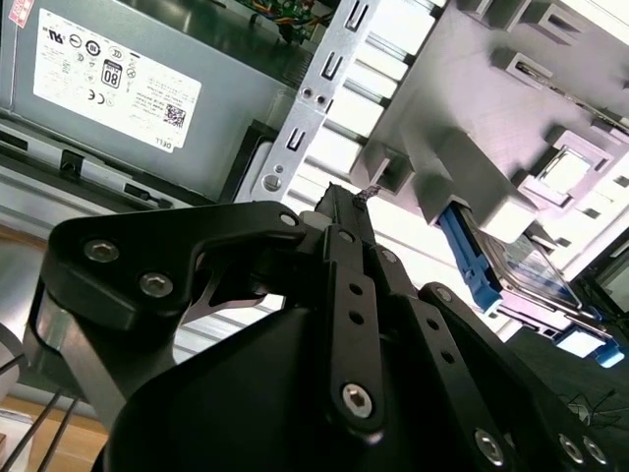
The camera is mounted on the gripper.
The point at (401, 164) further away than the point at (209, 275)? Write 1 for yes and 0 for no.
1
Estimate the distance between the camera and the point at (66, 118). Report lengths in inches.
7.9
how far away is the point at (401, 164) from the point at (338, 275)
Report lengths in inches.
10.8
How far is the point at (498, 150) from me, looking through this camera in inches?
14.0
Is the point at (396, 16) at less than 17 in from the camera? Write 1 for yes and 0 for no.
1
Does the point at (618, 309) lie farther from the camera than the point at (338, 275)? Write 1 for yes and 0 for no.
1
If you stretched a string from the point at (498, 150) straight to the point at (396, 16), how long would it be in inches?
5.9
